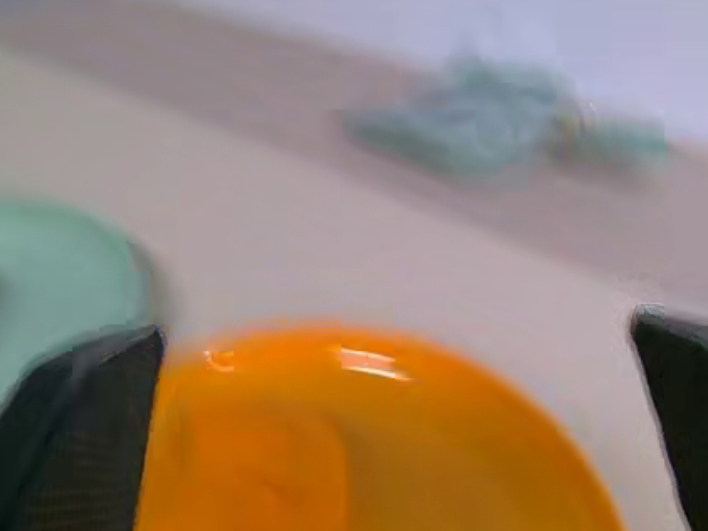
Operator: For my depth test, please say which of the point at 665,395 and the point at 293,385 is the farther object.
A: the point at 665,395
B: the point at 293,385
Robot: B
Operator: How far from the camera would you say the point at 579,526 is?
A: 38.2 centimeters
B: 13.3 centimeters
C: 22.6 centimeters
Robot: C
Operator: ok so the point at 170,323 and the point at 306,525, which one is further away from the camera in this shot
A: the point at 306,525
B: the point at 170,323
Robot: B
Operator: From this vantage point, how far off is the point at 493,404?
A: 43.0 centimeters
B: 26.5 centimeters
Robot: B
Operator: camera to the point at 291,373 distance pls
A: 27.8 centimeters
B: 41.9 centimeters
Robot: A
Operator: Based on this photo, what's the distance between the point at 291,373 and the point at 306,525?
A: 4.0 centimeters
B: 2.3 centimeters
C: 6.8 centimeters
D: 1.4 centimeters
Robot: C
